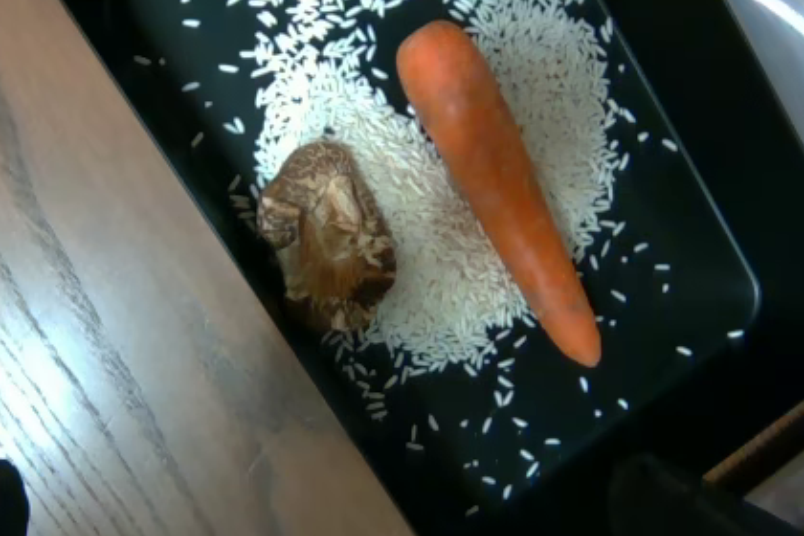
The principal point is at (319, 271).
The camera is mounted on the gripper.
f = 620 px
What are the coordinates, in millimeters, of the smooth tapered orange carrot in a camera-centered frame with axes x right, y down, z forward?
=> 44, -62, 209
